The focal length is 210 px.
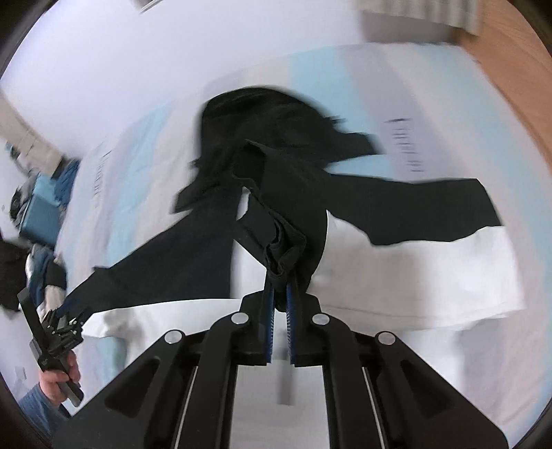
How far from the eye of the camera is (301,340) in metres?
0.067

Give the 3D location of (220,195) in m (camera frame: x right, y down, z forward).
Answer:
(-0.112, -0.056, 0.379)

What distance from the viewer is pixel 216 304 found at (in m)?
0.305

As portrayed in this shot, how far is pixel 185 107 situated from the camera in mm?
573

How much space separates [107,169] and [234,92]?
2.091ft

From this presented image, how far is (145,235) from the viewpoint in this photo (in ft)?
1.432

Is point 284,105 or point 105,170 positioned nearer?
point 284,105

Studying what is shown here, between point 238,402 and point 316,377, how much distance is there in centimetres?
12.5

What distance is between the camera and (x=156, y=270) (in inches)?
13.96

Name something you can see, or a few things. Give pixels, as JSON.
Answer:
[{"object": "black cuff", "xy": [276, 238]}]

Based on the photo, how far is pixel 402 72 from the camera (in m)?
0.396

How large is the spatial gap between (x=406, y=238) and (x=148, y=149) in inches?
28.97

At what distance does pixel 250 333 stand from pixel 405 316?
22.8 centimetres

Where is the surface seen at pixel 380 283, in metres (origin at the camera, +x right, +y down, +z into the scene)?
(0.120, 0.071, 0.233)

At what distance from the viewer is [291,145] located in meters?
0.371

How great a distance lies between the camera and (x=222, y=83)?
0.556 meters

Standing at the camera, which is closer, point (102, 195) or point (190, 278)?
point (190, 278)

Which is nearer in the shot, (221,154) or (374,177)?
(374,177)
